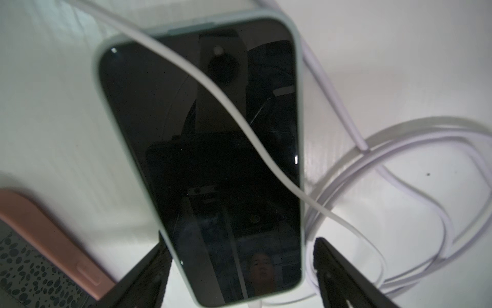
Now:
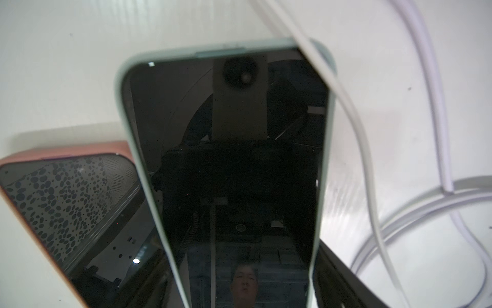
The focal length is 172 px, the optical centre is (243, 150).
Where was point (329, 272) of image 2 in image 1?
on the gripper
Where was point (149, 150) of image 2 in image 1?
moved
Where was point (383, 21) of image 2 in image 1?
out of view
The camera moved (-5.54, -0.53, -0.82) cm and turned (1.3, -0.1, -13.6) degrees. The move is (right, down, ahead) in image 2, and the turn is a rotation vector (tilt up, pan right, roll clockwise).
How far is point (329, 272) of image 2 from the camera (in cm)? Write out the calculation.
In image 1: it moves with the camera, so can't triangulate
Estimated depth ≈ 7.4 cm
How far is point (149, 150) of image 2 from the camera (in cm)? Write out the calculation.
In image 1: it moved, so can't triangulate
Estimated depth ≈ 7.4 cm
